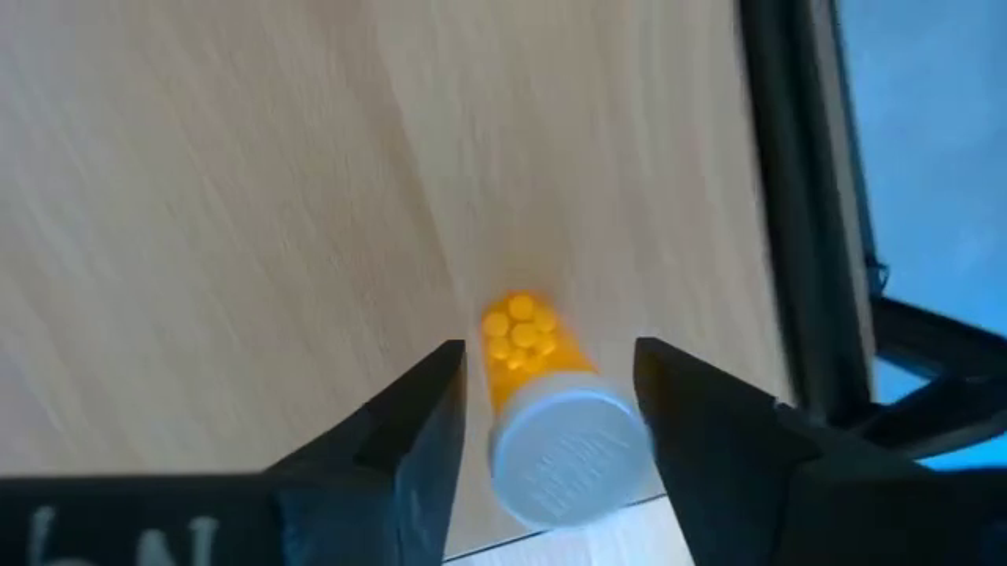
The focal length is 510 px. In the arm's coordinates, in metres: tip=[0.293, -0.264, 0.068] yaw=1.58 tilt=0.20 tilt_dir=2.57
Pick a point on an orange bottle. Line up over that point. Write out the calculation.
Orange bottle: pixel (542, 411)
Spot straight below the gripper: (551, 367)
Error right in the picture ≈ -0.007 m
Error up in the picture ≈ 0.000 m
Picture right, in the arm's axes = (cos(yaw), sin(yaw)) = (cos(1.58), sin(1.58)) = (-0.009, 1.000)
Picture up, in the arm's axes = (-sin(yaw), cos(yaw)) = (-1.000, -0.009)
Move = error right · picture right + error up · picture up = -0.007 · (-0.009, 1.000) + 0.000 · (-1.000, -0.009) = (0.000, -0.007) m
Target = tip + move = (0.293, -0.264) + (0.000, -0.007) = (0.293, -0.271) m
Distance to move = √(0.000² + (-0.007)²) = 0.007 m
Lined up before the move (within 0.02 m)? 0.007 < 0.02, so yes
